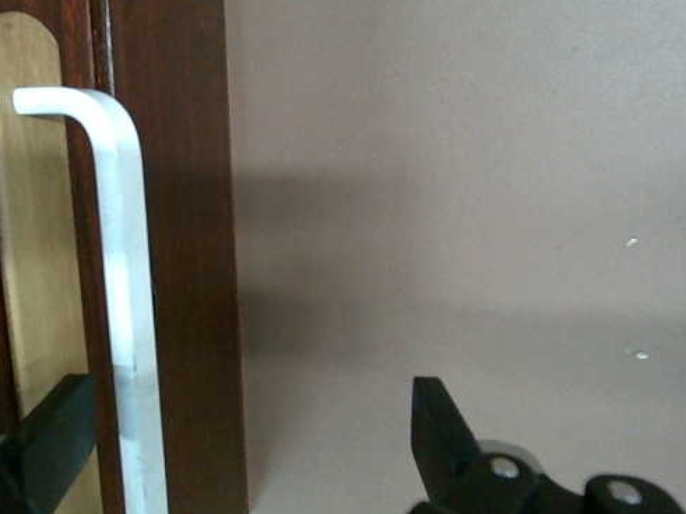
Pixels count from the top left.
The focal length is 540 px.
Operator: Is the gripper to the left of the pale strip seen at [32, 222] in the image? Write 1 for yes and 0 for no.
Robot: 0
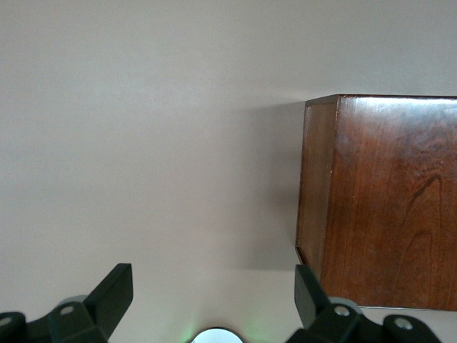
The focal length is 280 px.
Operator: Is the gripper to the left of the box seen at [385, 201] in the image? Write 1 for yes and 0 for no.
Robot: 1
